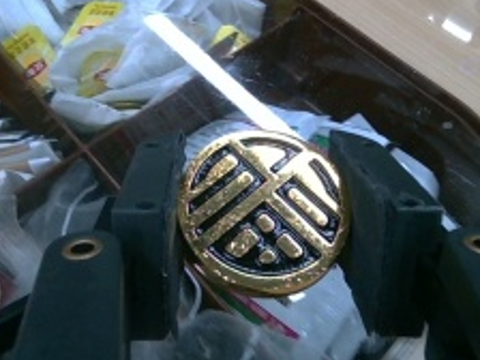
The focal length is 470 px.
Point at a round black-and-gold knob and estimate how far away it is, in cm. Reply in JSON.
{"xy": [262, 211], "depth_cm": 8.8}
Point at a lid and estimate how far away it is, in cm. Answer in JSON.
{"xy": [429, 16], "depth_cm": 32.2}
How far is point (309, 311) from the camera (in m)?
0.159
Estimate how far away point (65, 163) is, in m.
0.177
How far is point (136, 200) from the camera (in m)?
0.075
